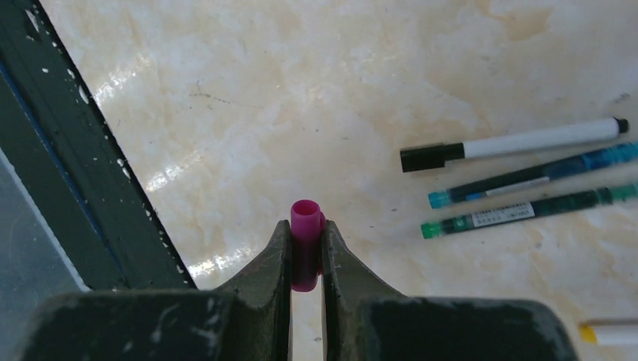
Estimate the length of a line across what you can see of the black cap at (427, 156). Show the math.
Physical size ≈ 3.3 cm
Opposite edges: (401, 160), (463, 152)
Apparent size = √((463 - 401)² + (160 - 152)²) = 63 px
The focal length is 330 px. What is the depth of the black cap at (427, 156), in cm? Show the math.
Distance from the camera = focal length × physical size / apparent size = 330 × 3.3 / 63 = 17.3 cm
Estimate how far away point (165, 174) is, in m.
0.250
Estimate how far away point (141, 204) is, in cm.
26.5
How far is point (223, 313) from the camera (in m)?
0.033
